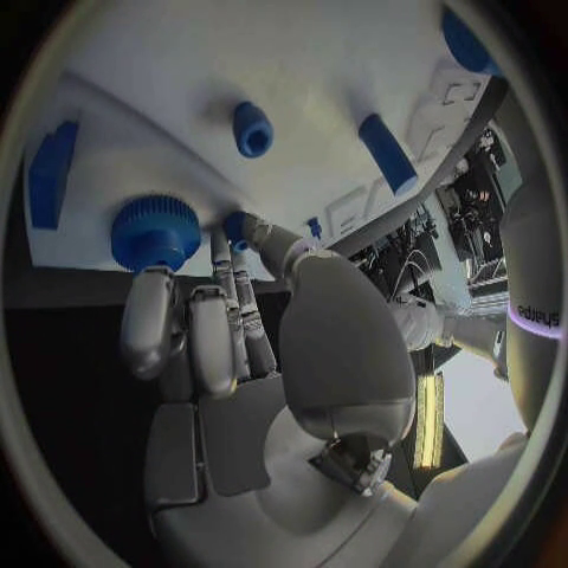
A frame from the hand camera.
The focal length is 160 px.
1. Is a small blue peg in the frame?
Yes.
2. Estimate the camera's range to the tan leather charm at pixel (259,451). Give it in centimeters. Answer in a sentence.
I can't see the tan leather charm here.
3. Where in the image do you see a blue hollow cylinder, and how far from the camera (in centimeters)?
(252,128), 4.2 centimeters
